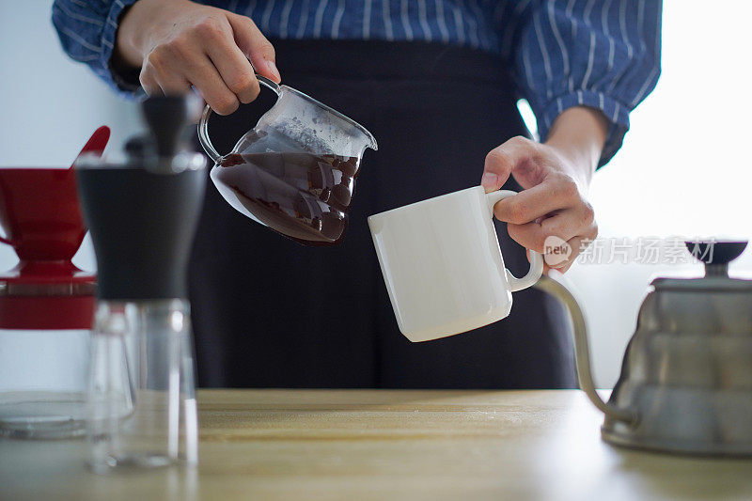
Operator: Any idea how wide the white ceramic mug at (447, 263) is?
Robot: 97 mm.
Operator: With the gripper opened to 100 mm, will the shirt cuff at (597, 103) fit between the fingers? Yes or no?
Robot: Yes.
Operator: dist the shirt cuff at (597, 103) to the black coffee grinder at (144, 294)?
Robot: 602 mm.
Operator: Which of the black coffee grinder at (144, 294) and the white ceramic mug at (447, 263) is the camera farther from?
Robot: The white ceramic mug.
